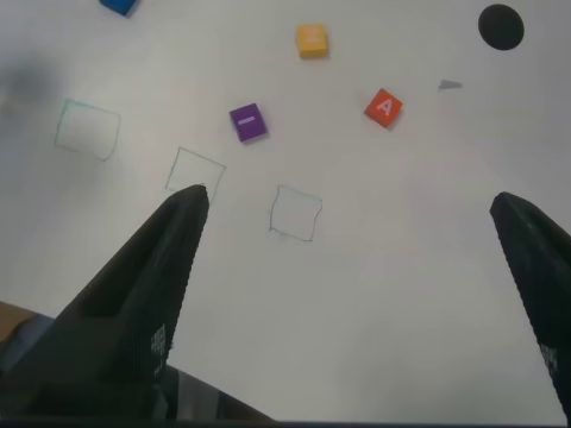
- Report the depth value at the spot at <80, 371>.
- Roughly 7.0 cm.
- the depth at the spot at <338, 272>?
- Roughly 40.7 cm.
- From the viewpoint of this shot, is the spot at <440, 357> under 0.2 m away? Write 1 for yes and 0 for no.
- 0
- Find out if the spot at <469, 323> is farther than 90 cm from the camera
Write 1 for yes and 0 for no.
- 0
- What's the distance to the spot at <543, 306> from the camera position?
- Roughly 9.0 cm.
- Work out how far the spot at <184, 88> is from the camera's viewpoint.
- Roughly 42.1 cm.
